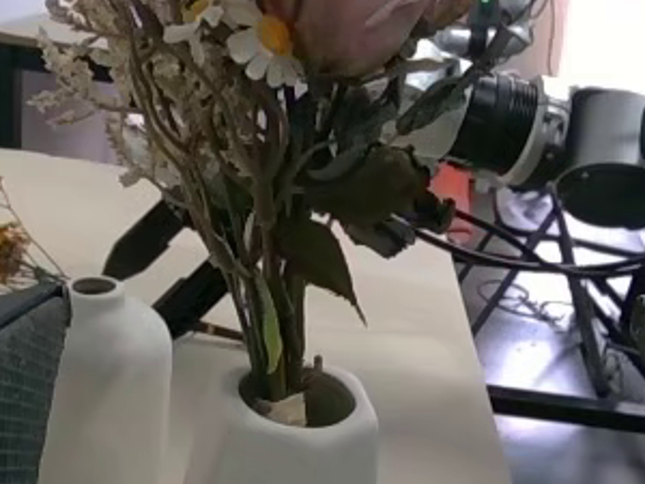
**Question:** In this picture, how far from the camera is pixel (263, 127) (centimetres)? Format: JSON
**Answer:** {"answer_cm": 18.3}

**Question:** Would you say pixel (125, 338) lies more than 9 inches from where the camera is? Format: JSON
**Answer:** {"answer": true}

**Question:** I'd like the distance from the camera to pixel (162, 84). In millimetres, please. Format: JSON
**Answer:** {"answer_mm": 182}

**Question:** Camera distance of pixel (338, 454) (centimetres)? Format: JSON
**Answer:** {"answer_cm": 20.1}

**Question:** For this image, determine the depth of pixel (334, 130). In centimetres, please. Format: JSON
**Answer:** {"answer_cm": 18.9}

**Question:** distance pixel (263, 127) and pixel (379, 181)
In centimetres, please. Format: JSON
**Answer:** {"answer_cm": 3.0}

